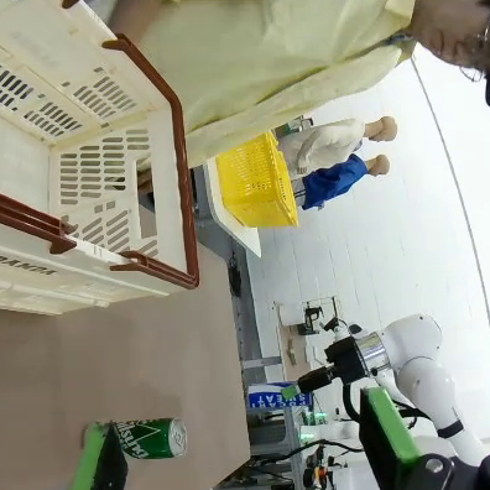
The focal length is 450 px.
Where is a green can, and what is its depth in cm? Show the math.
Pixel: (140, 439)
Edge pixels: (148, 419), (152, 459)
Span in pixels = √((152 − 148)² + (459 − 419)²) = 40 px
Actual span ≈ 5.1 cm
Depth = focal length × actual span / span in pixels = 450 × 5.1 / 40 = 57.4 cm
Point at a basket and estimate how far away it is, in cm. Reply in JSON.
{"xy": [17, 155], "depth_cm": 51.8}
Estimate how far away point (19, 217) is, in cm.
23.3
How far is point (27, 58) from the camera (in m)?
0.392
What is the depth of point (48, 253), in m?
0.297
